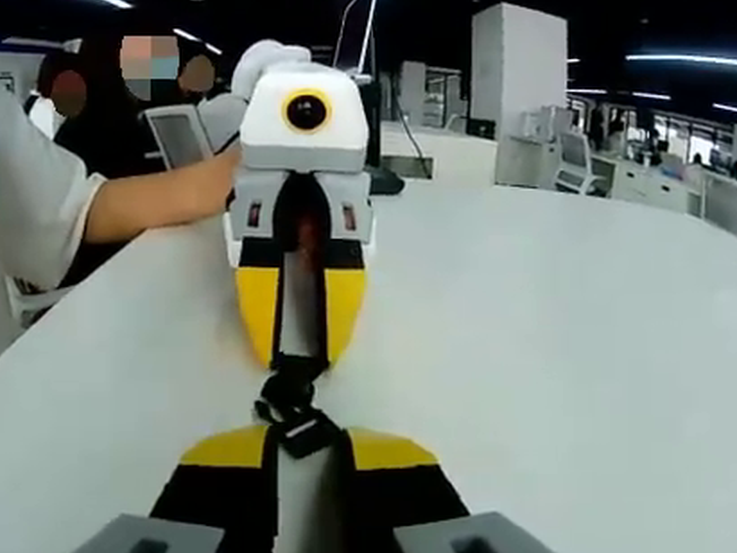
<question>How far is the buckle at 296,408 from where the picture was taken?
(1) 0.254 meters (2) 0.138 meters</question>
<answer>2</answer>
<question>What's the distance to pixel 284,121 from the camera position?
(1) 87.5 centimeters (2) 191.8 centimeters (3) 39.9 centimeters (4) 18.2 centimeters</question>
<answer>4</answer>
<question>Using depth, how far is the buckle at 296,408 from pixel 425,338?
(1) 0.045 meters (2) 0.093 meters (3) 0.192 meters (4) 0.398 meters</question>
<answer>2</answer>
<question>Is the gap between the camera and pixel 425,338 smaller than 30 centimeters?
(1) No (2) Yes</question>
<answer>2</answer>
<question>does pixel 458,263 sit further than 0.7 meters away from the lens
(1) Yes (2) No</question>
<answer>2</answer>
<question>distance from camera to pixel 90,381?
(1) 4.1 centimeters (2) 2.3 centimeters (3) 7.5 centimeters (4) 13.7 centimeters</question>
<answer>4</answer>
